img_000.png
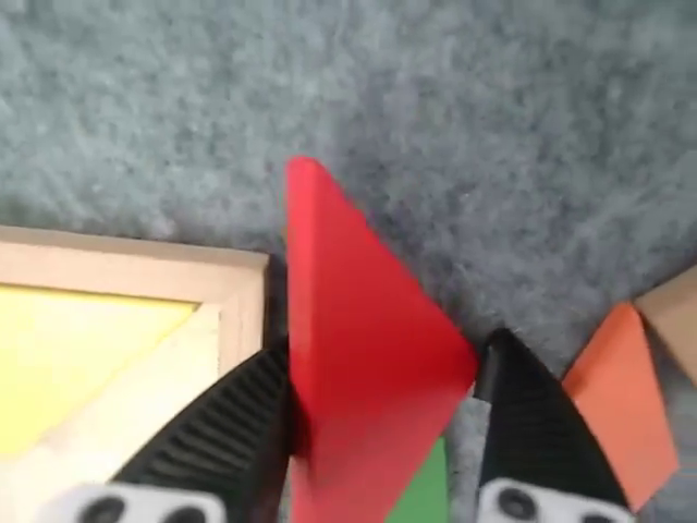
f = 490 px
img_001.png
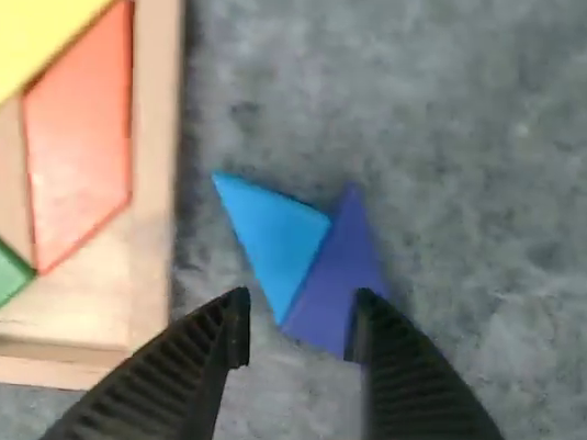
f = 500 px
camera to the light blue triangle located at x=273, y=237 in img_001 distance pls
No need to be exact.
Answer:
around 136 mm
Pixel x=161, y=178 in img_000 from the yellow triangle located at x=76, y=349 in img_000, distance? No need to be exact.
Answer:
around 43 mm
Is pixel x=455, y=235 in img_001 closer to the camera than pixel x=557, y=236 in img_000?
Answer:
no
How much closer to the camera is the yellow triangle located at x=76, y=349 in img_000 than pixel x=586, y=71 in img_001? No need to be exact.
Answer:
20 mm
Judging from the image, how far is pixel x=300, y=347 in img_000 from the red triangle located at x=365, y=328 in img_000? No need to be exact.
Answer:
around 14 mm
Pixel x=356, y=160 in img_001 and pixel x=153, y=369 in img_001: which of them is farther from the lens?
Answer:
pixel x=356, y=160 in img_001
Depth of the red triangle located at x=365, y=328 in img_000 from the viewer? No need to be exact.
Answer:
around 99 mm
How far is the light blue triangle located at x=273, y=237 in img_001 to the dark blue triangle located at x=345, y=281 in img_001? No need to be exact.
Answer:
around 24 mm
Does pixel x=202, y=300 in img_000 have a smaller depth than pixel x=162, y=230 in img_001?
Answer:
yes
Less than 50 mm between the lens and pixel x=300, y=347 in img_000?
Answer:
no
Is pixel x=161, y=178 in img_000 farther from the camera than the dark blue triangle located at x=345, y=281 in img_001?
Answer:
no
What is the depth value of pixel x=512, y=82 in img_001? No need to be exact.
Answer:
around 132 mm
